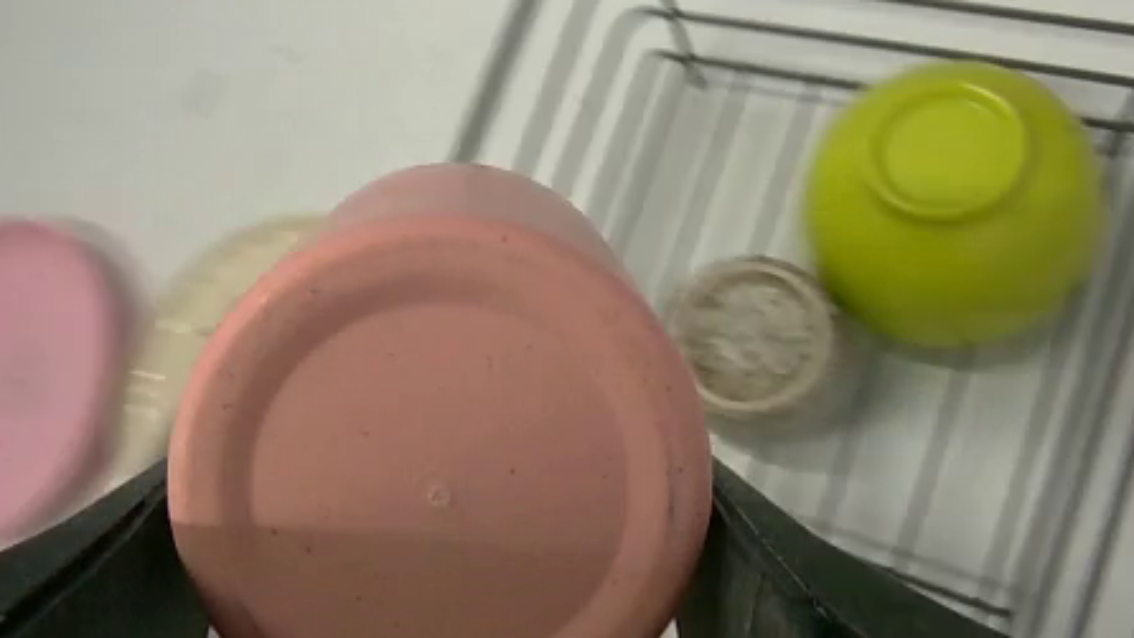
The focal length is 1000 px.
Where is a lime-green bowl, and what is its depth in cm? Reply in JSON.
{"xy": [954, 212], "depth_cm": 34.8}
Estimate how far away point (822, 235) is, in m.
0.385
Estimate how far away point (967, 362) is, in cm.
39.9
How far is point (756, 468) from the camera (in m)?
0.421
